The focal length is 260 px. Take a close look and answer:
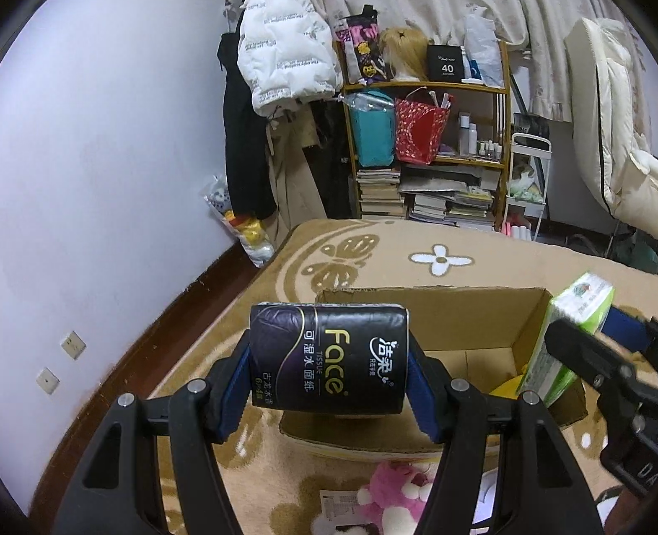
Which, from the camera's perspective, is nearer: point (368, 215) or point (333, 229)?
point (333, 229)

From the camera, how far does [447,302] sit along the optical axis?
235 millimetres

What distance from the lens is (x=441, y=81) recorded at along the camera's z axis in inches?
29.57

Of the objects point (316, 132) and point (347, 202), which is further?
point (347, 202)

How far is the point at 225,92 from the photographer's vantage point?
0.826m

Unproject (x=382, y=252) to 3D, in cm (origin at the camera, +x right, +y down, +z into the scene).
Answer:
(10.1, -2.9, 48.1)

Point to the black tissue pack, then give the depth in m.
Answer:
(328, 359), 0.092 m

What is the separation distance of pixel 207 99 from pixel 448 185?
3.859 feet

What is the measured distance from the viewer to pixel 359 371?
91 millimetres

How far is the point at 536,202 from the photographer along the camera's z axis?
2.653ft

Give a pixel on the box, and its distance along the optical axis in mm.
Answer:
[465,325], 251 mm

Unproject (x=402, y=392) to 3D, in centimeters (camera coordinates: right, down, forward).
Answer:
(2.9, 4.9, 9.1)

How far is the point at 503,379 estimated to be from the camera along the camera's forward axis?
0.236 metres

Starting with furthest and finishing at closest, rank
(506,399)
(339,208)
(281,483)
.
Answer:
1. (339,208)
2. (281,483)
3. (506,399)

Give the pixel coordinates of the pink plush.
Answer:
(394, 492)

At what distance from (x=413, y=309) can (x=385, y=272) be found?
0.619 ft

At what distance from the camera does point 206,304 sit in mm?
1162

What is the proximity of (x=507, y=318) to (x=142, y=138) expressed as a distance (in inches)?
46.75

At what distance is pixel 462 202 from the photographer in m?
1.037

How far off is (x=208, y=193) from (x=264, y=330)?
1109 millimetres
